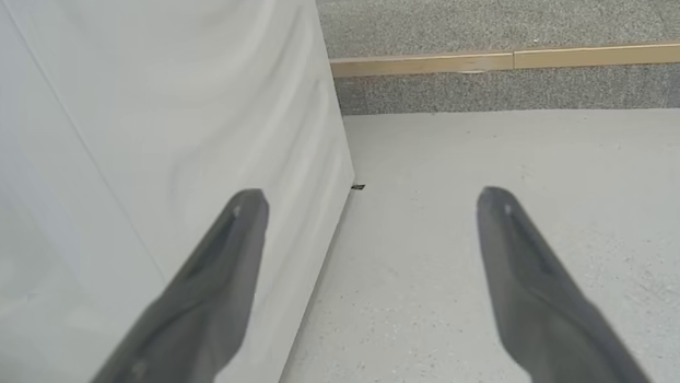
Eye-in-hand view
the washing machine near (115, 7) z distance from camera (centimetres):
33.0
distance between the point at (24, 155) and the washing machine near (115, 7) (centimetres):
10.8
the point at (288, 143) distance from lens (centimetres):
57.8
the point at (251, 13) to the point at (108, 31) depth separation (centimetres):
15.9
